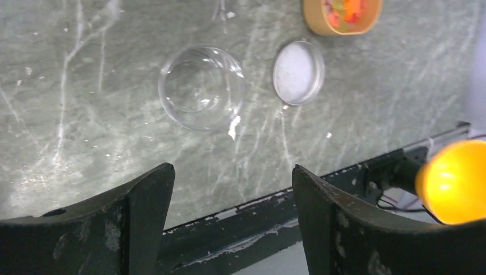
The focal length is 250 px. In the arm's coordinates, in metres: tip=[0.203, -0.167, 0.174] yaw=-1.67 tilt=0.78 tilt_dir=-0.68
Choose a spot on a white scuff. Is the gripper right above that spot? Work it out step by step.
White scuff: at (231, 132)
Going straight down, the gripper lands at: (170, 121)
Offset right in the image ≈ 0.078 m
Offset up in the image ≈ -0.020 m
Image right, in the arm's axes = (cos(yaw), sin(yaw)) = (cos(-1.67), sin(-1.67)) = (-0.099, -0.995)
Image up, in the arm's axes = (-sin(yaw), cos(yaw)) = (0.995, -0.099)
Move = offset right × image right + offset up × image up = 0.078 × (-0.099, -0.995) + (-0.020) × (0.995, -0.099) = (-0.028, -0.076) m
Goal = tip + move = (0.203, -0.167) + (-0.028, -0.076) = (0.175, -0.243) m
Distance to move = √((-0.028)² + (-0.076)²) = 0.081 m
Lined up (within 0.02 m)? 0.081 ≥ 0.02, so no
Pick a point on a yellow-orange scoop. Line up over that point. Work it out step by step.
Yellow-orange scoop: at (451, 177)
Going straight down, the gripper lands at: (170, 121)
Offset right in the image ≈ 0.197 m
Offset up in the image ≈ -0.031 m
Image right, in the arm's axes = (cos(yaw), sin(yaw)) = (cos(-1.67), sin(-1.67)) = (-0.099, -0.995)
Image up, in the arm's axes = (-sin(yaw), cos(yaw)) = (0.995, -0.099)
Move = offset right × image right + offset up × image up = 0.197 × (-0.099, -0.995) + (-0.031) × (0.995, -0.099) = (-0.050, -0.193) m
Goal = tip + move = (0.203, -0.167) + (-0.050, -0.193) = (0.153, -0.360) m
Distance to move = √((-0.050)² + (-0.193)²) = 0.199 m
Lined up before moving (within 0.02 m)? 0.199 ≥ 0.02, so no
